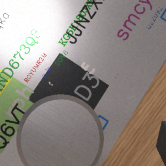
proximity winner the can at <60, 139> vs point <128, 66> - the can at <60, 139>
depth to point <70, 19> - 0.293 meters
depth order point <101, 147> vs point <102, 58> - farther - point <102, 58>
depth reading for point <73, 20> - 0.293 meters
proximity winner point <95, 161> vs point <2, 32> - point <95, 161>
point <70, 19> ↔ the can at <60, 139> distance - 0.191 meters
